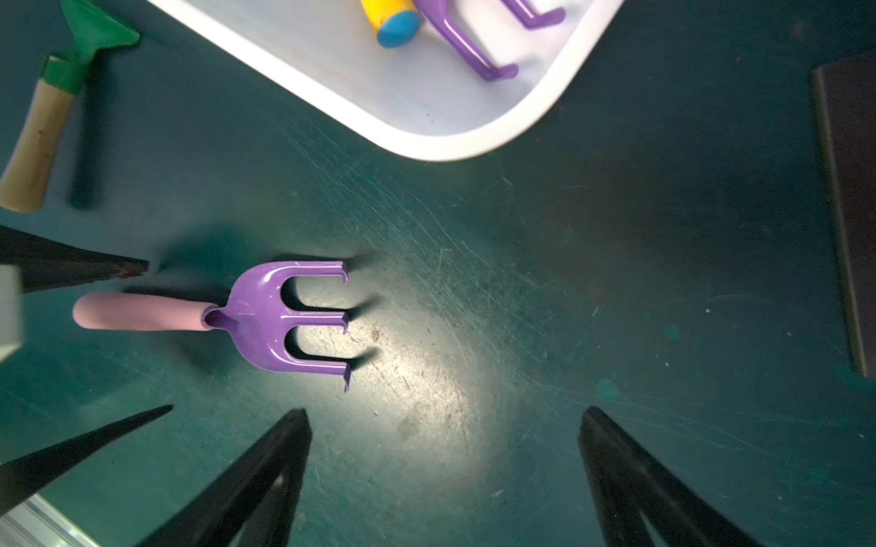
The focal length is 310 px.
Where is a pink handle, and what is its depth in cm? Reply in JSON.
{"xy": [101, 310], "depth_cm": 21.2}
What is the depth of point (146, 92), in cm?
21.5
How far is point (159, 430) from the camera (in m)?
0.242
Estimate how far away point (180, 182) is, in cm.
21.6
